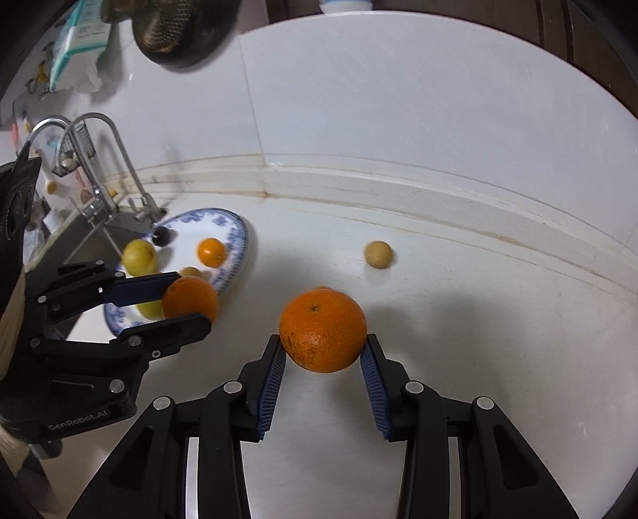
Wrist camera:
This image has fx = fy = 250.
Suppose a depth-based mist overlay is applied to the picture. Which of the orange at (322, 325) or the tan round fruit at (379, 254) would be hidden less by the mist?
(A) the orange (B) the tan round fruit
A
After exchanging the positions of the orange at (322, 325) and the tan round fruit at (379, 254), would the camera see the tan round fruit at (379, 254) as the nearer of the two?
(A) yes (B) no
A
